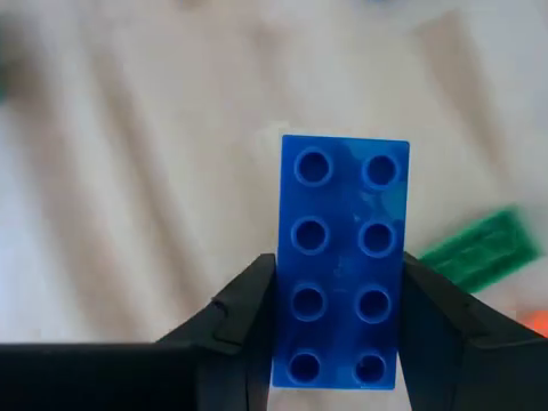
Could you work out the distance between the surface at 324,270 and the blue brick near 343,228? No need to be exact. 1 centimetre.
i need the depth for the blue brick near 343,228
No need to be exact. 9 centimetres.
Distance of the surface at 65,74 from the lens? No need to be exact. 27 centimetres.
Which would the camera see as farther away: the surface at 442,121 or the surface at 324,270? The surface at 442,121.
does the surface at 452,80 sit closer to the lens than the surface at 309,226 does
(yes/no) No.
